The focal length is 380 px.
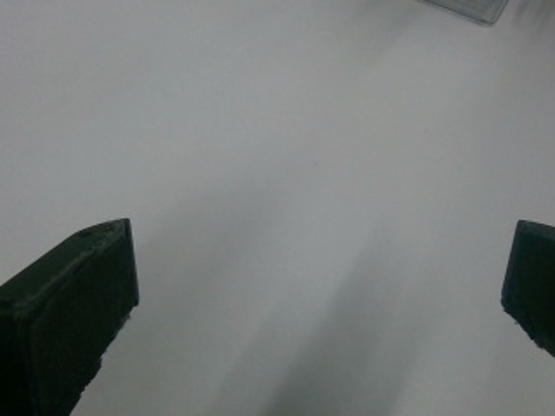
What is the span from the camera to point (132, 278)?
8.6cm

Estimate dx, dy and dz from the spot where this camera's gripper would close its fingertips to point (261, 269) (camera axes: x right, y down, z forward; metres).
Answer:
(-0.020, 0.020, 0.057)

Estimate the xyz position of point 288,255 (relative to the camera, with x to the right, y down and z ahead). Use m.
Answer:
(0.005, 0.022, 0.175)

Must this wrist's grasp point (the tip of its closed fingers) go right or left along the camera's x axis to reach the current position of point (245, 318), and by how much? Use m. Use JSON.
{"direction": "left", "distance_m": 0.026}

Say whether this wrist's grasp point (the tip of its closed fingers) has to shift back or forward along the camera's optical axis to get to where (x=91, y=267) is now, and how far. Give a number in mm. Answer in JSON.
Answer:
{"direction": "back", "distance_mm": 42}

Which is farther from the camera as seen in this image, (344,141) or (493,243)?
(344,141)

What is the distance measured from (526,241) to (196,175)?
0.497 feet

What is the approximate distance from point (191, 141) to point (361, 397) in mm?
150

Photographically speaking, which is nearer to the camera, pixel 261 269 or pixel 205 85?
pixel 261 269

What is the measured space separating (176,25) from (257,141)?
0.123 metres

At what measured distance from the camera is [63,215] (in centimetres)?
17.9

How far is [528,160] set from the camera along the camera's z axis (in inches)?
8.51

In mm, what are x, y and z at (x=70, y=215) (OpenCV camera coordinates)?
(-98, 4, 180)

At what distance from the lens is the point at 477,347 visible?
15.7cm

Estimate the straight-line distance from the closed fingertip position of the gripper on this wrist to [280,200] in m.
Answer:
0.080

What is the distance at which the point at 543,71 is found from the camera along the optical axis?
26.4 centimetres

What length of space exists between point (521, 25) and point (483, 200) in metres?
0.193

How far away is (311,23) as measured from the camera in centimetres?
27.8

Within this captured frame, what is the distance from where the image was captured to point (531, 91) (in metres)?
0.251

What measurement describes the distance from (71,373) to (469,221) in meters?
0.185

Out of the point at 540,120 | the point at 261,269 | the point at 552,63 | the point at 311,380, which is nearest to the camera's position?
the point at 311,380

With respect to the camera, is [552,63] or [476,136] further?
[552,63]

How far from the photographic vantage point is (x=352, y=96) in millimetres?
237

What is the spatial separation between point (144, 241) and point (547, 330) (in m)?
0.153

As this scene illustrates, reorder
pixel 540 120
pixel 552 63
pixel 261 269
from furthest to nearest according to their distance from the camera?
pixel 552 63 > pixel 540 120 > pixel 261 269

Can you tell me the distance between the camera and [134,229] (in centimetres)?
17.7

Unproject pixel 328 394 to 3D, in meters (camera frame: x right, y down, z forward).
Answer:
(0.020, 0.072, 0.144)
